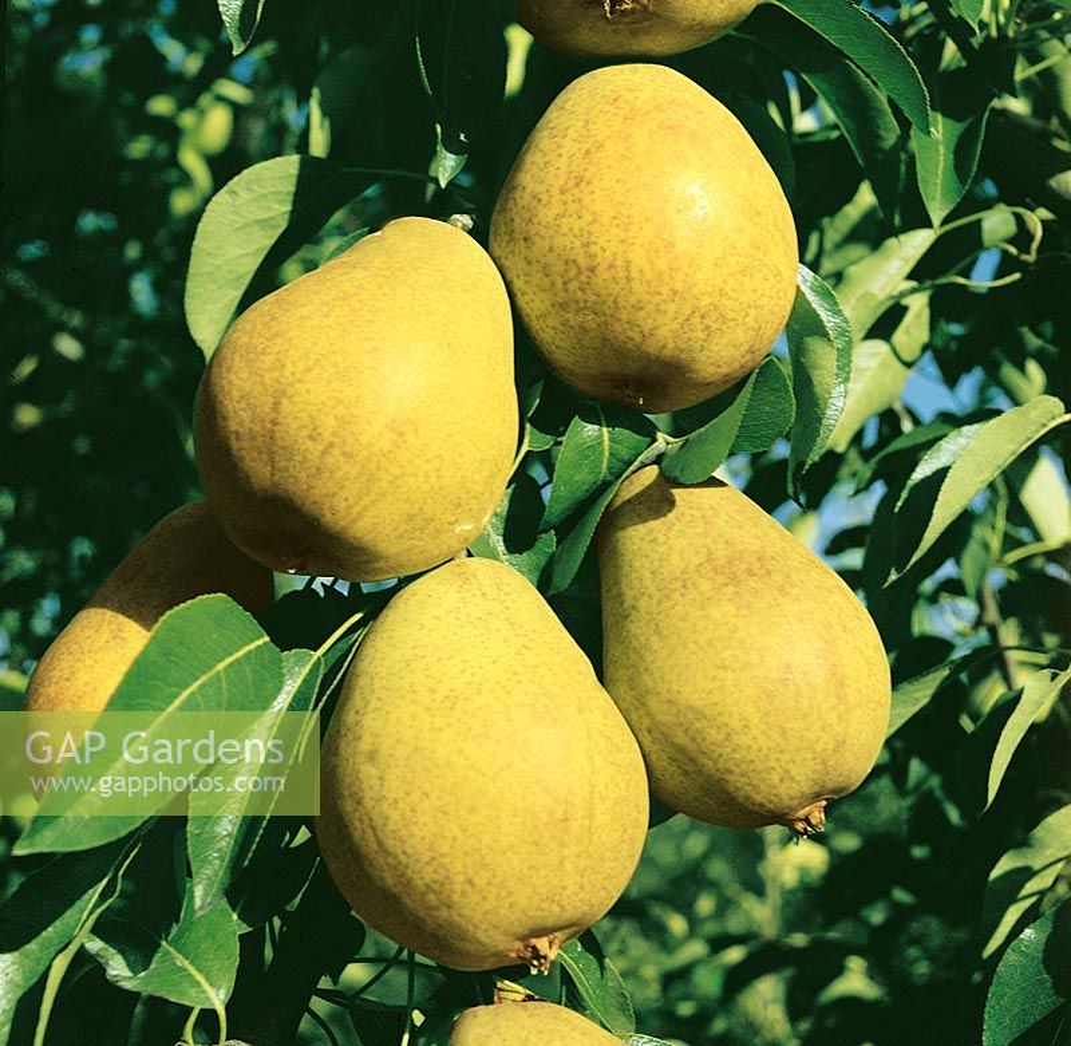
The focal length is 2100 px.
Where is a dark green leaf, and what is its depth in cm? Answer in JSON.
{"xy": [169, 686], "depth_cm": 45.7}
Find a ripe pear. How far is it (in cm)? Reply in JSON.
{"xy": [477, 776], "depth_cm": 44.3}
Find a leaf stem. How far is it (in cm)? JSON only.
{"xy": [410, 997], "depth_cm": 49.8}
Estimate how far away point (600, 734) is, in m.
0.465
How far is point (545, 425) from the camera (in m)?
0.528
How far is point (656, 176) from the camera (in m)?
0.479
